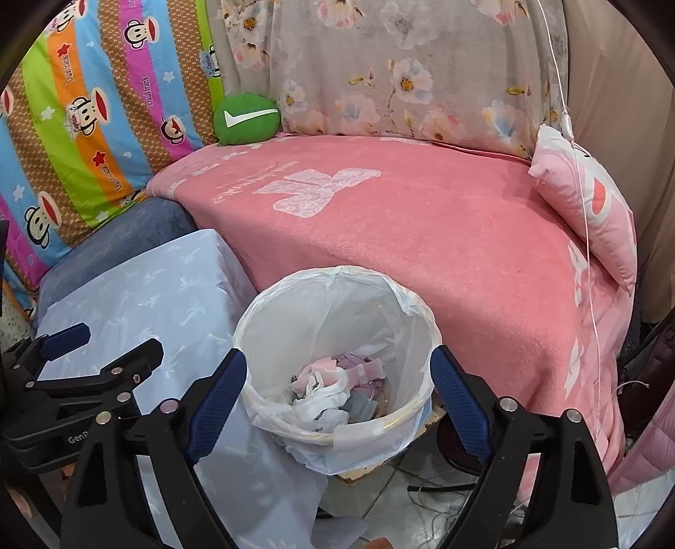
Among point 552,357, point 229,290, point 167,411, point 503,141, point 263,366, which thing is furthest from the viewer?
point 503,141

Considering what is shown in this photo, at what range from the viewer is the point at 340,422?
0.36m

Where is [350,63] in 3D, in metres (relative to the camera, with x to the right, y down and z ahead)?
(0.043, -0.825, 0.718)

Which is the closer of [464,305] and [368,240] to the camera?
[464,305]

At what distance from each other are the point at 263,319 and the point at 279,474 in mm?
210

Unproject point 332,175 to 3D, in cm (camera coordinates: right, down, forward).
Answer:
(-1.7, -26.9, 60.8)

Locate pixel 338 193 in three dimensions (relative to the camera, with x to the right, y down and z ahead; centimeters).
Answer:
(-0.1, -18.8, 52.5)

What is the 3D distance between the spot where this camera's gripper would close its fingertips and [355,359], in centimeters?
36.9

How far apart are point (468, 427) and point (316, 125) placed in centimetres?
125.9

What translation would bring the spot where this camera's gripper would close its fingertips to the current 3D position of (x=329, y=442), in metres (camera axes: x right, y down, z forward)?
(-0.010, 0.106, 0.075)

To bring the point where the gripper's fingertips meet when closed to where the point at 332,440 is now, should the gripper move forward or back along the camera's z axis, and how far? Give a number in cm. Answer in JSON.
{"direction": "forward", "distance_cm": 7.5}

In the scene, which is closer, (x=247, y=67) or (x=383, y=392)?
(x=383, y=392)

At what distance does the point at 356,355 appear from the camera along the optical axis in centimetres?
48.5

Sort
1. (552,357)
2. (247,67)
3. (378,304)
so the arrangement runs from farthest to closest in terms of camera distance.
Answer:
(247,67)
(378,304)
(552,357)

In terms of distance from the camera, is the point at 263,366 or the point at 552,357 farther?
the point at 263,366

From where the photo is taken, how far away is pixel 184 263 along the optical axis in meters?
0.46

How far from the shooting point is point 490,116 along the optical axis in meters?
0.60

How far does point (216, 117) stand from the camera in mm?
1029

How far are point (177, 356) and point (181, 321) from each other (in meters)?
0.07

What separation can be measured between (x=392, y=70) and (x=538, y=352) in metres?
0.92

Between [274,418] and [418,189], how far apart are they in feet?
1.63

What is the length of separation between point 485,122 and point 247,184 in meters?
0.75

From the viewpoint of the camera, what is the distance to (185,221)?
79.4 centimetres

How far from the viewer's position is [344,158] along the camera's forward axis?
70.2 cm

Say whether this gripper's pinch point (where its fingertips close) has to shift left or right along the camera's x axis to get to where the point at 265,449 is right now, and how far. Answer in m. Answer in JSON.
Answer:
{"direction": "left", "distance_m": 0.075}

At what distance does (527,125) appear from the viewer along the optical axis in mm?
537

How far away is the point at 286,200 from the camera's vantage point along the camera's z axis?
51.2 cm
